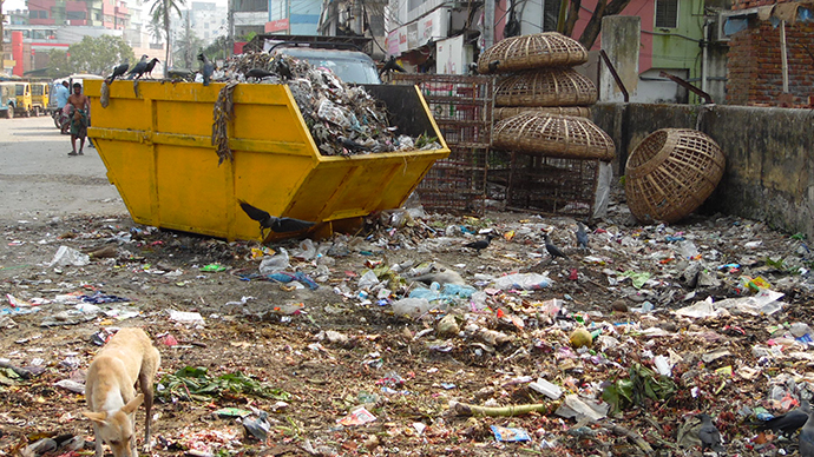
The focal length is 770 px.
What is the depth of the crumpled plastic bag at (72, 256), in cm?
646.3
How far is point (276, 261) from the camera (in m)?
6.266
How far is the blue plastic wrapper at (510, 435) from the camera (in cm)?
354.9
